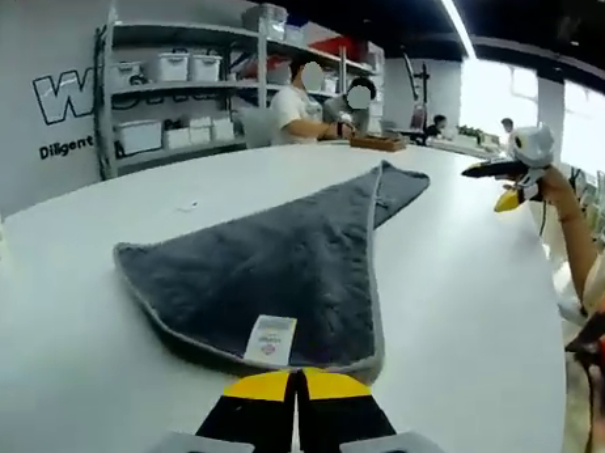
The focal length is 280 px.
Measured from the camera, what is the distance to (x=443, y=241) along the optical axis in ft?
1.202

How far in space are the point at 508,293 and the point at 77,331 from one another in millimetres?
446

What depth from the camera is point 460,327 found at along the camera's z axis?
20.4cm

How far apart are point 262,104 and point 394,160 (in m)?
1.870

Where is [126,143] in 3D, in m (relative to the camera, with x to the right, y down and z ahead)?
(-1.416, -0.705, 1.857)

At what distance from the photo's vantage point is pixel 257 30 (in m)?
2.414

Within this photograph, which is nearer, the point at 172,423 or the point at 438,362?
the point at 172,423

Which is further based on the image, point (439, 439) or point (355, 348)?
point (355, 348)

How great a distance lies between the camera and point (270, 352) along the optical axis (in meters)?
0.173

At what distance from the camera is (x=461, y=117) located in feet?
16.008

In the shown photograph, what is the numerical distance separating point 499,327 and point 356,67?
4.523 meters

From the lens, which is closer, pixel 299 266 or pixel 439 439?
pixel 439 439

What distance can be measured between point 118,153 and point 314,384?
2.479m

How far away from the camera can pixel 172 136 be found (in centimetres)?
220.3

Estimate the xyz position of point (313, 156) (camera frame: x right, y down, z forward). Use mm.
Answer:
(45, -277, 1074)

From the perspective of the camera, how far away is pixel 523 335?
0.182 m

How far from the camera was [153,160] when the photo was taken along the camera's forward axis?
2393mm

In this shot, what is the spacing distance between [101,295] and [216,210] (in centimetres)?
26.4

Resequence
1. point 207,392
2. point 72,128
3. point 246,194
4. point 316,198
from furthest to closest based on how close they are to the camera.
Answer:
point 72,128, point 246,194, point 316,198, point 207,392

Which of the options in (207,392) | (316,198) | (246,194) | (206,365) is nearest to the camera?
(207,392)

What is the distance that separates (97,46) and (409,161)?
2.673 meters

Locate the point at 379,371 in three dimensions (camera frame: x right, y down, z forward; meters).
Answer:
(0.054, 0.100, 0.169)

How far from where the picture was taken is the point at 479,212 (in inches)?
19.78
